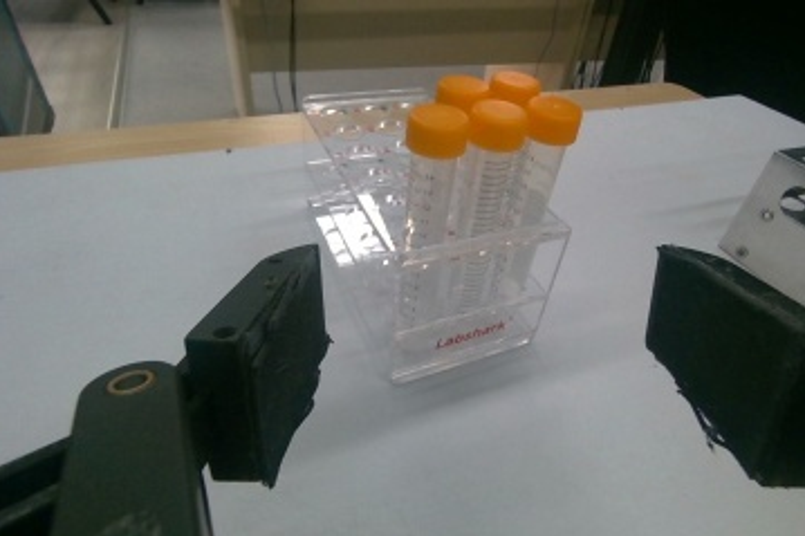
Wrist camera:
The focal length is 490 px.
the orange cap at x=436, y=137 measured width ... 2.0 centimetres
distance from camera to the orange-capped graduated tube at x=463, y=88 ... 18.2 centimetres
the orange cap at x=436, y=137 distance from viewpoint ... 15.5 centimetres
